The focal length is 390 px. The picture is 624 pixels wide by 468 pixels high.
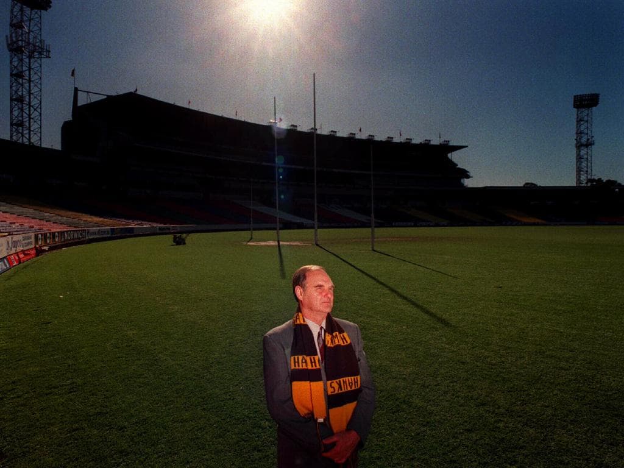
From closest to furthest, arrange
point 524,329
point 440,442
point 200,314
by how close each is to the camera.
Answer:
point 440,442
point 524,329
point 200,314

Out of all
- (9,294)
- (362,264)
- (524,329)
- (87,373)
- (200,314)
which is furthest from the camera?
(362,264)

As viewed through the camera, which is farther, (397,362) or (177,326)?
(177,326)

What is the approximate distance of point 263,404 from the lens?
4176 millimetres

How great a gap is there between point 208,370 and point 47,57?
63856mm

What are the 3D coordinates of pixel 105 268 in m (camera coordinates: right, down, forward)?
(-7.68, 1.28, 14.34)

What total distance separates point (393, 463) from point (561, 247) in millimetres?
24487

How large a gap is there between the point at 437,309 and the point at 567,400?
395 centimetres

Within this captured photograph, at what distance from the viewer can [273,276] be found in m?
12.7

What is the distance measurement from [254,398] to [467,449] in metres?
2.21

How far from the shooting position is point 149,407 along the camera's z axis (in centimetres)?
404

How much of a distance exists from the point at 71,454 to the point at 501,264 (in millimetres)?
15545

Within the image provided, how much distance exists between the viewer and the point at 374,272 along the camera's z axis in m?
13.4

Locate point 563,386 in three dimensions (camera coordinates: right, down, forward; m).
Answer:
(2.86, 1.74, 4.39)

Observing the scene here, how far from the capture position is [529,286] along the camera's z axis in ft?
34.7

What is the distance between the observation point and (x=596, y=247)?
74.3ft

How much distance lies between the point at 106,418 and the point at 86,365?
1.70 meters

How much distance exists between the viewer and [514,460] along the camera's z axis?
10.3ft

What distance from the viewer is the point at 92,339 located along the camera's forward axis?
6289 mm

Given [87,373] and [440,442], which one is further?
[87,373]

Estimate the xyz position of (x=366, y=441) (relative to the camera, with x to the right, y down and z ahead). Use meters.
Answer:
(0.50, 1.91, 3.54)

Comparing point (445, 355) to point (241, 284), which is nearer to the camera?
point (445, 355)

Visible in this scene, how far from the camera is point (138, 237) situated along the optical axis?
35406 mm
